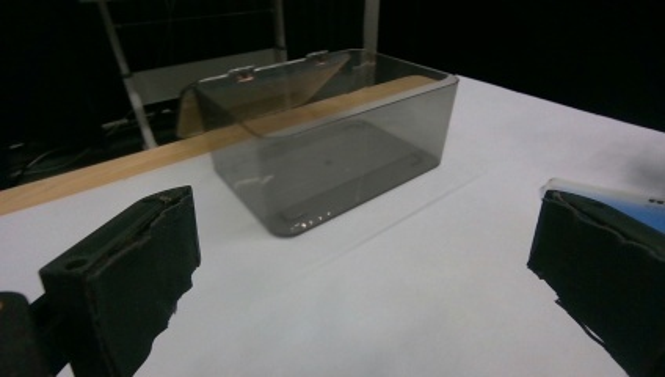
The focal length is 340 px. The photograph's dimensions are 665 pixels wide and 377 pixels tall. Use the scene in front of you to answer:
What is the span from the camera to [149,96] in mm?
1571

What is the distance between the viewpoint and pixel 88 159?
5.524 ft

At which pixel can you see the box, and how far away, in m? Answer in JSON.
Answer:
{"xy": [330, 142], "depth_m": 0.270}

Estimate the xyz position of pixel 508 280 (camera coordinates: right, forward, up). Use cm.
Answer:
(13.7, 26.3, -7.1)

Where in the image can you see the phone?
[596,195]

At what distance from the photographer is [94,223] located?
1.040ft

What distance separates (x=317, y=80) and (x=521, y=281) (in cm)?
32.3

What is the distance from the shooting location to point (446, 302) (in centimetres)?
24.6

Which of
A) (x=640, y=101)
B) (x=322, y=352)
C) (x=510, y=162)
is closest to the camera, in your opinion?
(x=322, y=352)

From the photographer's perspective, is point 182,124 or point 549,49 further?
point 549,49

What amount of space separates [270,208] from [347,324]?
0.358 ft

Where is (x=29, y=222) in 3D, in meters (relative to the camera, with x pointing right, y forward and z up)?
(-0.288, 0.320, -0.031)

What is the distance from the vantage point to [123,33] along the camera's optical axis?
1499mm

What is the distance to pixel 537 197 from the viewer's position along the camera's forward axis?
0.349 m

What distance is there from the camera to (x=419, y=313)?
23.9 cm

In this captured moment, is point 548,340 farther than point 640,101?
No

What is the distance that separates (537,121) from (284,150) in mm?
421

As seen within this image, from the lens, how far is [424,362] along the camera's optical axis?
0.211 meters

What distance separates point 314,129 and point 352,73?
0.241m
